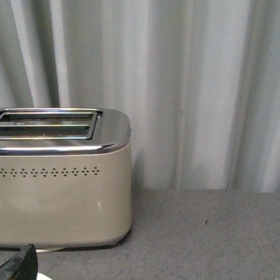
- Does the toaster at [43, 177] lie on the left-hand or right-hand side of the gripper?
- left
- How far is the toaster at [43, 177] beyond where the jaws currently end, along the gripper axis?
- 11.7 inches
